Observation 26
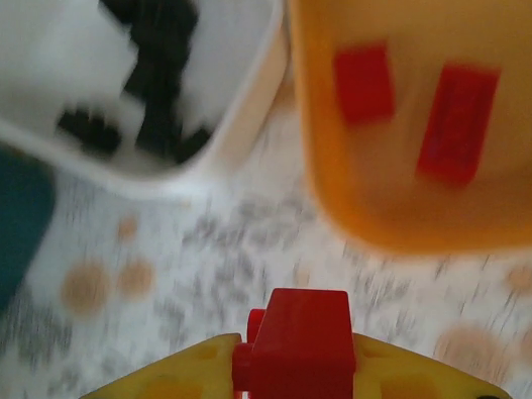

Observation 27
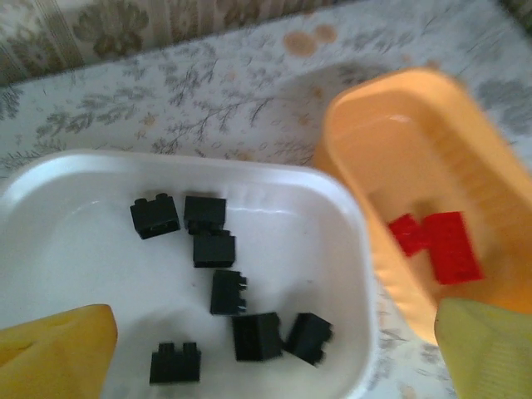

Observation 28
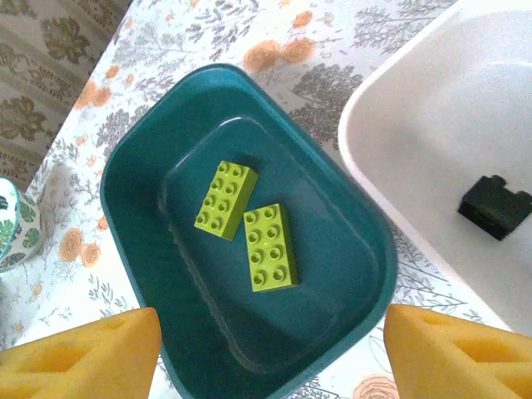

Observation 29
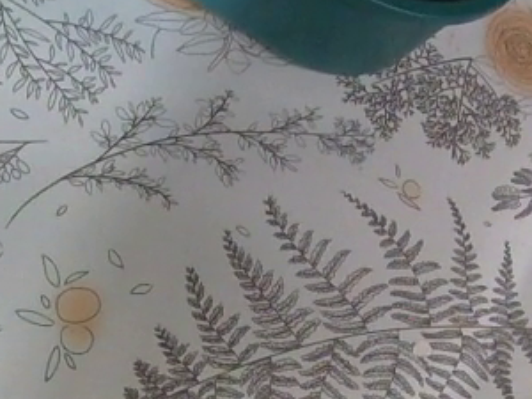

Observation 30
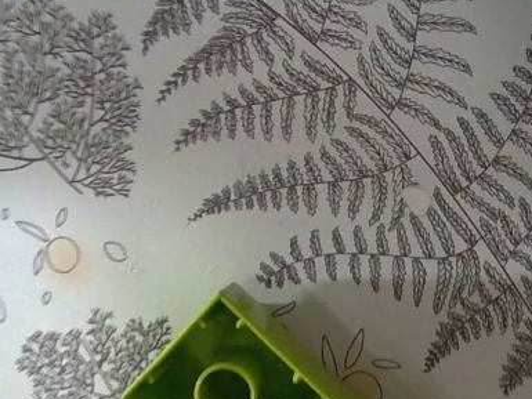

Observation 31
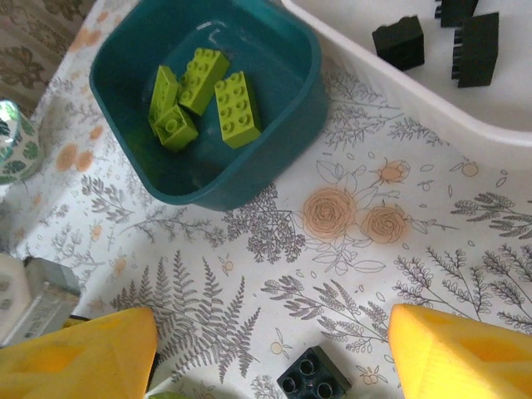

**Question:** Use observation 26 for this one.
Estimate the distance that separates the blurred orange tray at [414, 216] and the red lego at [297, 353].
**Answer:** Close to 7.4 in.

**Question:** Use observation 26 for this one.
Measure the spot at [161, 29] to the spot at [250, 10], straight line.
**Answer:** I'd say 2.6 in.

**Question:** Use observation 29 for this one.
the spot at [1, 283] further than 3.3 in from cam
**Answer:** Yes.

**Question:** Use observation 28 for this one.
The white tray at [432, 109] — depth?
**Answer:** 9.6 in, roughly.

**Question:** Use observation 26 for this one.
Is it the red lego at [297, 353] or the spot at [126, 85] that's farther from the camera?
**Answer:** the spot at [126, 85]

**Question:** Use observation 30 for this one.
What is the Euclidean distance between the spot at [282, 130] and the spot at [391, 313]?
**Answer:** It comes to 2.0 in.

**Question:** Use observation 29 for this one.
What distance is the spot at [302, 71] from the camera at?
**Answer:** It's 10.1 in away.

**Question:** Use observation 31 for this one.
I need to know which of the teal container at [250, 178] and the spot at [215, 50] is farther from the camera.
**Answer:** My answer is the spot at [215, 50].

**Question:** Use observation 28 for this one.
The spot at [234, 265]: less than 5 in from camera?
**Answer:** No.

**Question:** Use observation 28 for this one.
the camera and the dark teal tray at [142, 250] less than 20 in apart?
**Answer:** Yes.

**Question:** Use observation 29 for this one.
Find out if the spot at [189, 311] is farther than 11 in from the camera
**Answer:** No.

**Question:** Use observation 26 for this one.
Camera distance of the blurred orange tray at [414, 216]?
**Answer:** Maybe 9.3 in.

